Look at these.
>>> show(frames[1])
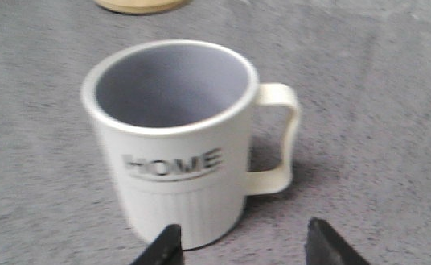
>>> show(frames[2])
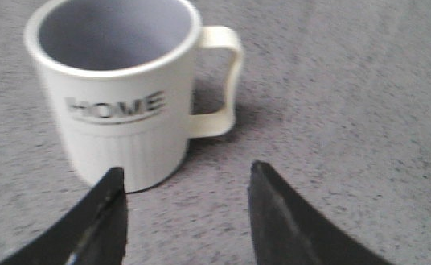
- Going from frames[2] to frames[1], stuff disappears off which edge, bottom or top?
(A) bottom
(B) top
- A
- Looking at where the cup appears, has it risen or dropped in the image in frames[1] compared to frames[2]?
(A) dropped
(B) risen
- A
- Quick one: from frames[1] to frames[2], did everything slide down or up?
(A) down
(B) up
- B
